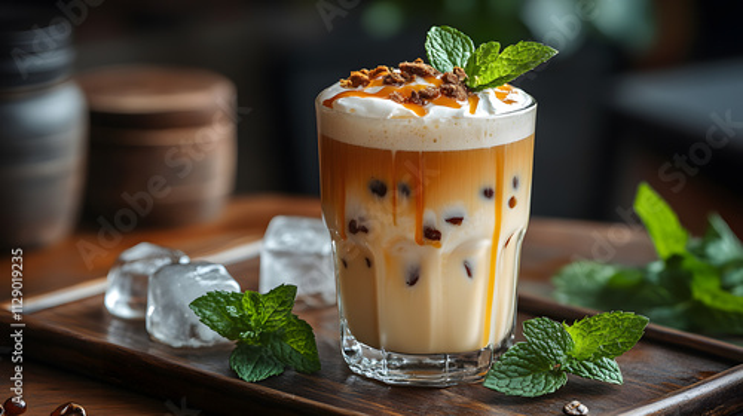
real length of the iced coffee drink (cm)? Maybe 12.2 cm.
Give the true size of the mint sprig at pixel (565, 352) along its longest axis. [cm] Somewhere around 6.5 cm.
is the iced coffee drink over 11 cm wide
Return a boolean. false
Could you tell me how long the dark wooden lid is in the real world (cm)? Probably 8.5 cm.
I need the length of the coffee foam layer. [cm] I'd guess 7.9 cm.
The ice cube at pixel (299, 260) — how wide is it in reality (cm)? It's about 3.5 cm across.
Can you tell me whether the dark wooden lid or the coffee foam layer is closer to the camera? The coffee foam layer is closer to the camera.
